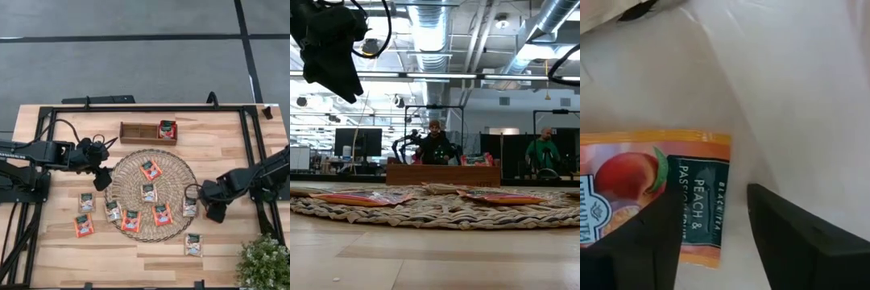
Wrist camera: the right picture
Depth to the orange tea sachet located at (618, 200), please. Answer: 9 cm.
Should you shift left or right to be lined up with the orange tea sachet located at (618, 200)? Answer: Left.
